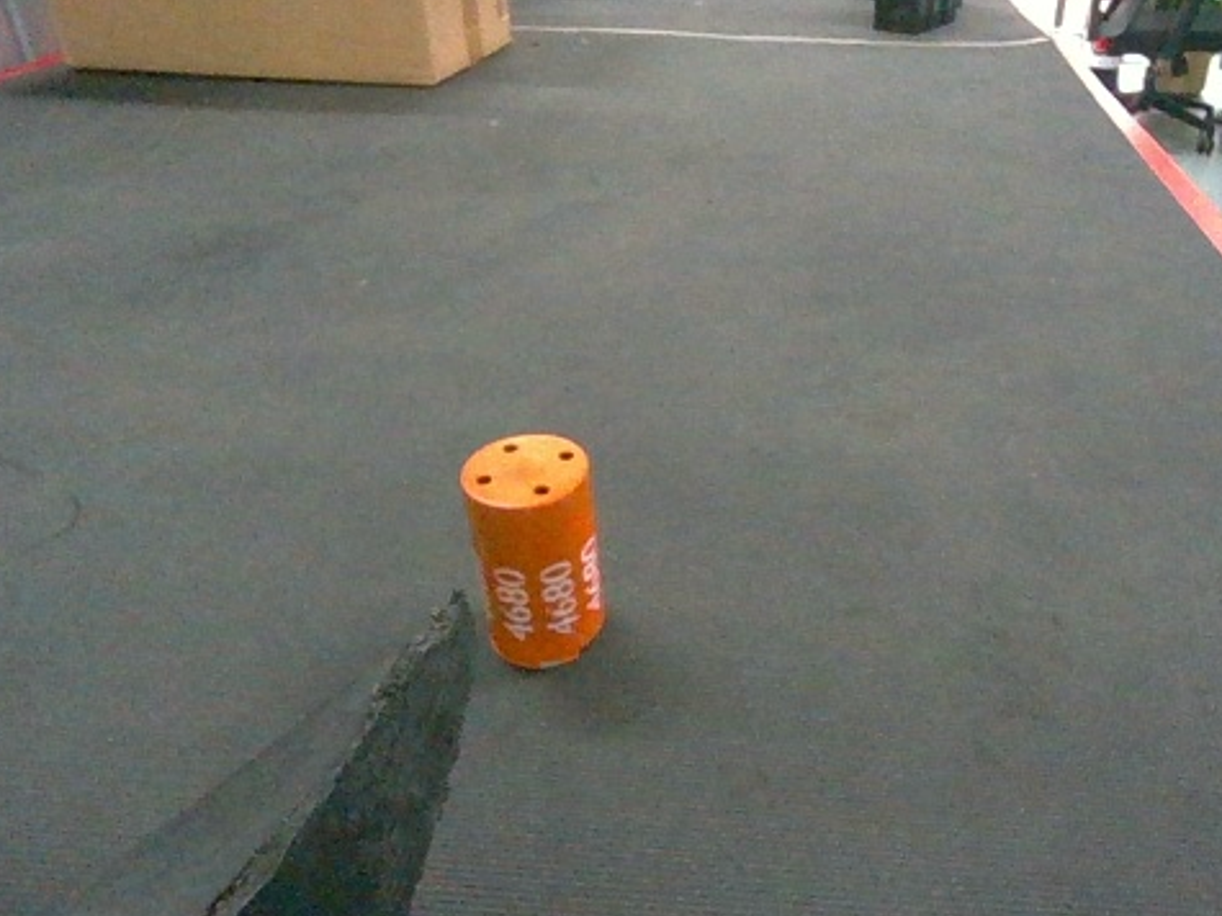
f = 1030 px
Input: Could you tell me how long the orange cap is in the real world?
Output: Around 8.9 centimeters
Input: Set the gripper width for the orange cap: how wide is it?
Output: Around 4.3 centimeters
Input: How far back from the lens is the orange cap?
Output: Around 36.3 centimeters
